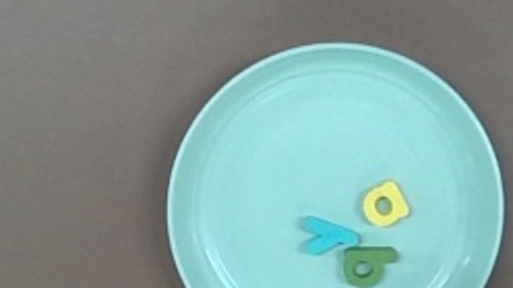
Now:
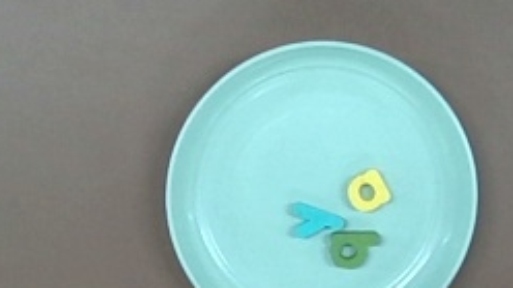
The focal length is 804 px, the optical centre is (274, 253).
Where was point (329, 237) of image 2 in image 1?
[343, 253]
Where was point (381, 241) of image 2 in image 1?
[398, 258]
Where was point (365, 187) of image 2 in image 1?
[381, 200]
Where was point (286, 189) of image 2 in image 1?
[297, 202]
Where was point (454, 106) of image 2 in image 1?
[477, 113]
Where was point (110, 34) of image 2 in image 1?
[107, 34]
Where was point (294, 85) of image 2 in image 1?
[306, 91]
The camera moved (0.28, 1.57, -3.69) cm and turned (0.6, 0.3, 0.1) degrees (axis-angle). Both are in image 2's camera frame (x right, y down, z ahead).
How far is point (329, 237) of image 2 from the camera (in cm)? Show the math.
Same point in image 1: (343, 253)
Lens distortion: small
Without the rotation = (343, 253) rotated by (-0.6, -0.3, -0.1) degrees = (339, 261)
Disparity in y = 261 - 237 = 24 px
Pixels from centre = 261 - 253 = 8 px
Depth = (focal length · move down - pixels from centre · move ahead) / disparity = (804 · 1.57 - 8 · (-3.69)) / 24 = (1262.28 - (-29.52)) / 24 = 1291.8 / 24 = 53.8 cm
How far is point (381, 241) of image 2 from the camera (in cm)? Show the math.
Same point in image 1: (398, 258)
Lens distortion: small
Without the rotation = (398, 258) rotated by (-0.6, -0.3, -0.1) degrees = (394, 266)
Disparity in y = 266 - 241 = 25 px
Pixels from centre = 266 - 253 = 13 px
Depth = (focal length · move down - pixels from centre · move ahead) / disparity = (804 · 1.57 - 13 · (-3.69)) / 25 = (1262.28 - (-47.97)) / 25 = 1310.25 / 25 = 52.4 cm
